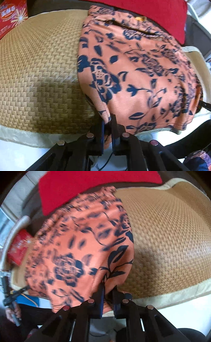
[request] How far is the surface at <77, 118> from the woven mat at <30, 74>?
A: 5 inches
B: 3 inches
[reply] A
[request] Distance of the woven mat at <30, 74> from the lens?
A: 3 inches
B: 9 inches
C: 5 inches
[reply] C
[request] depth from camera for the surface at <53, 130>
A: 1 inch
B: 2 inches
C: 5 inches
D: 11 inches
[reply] C
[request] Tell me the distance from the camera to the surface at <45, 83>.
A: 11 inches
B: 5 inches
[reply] B
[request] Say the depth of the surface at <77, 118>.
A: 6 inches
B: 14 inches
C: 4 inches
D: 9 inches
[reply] A
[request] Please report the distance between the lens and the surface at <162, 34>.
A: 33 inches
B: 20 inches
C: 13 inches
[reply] C
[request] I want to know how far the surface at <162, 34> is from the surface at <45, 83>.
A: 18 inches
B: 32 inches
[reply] A
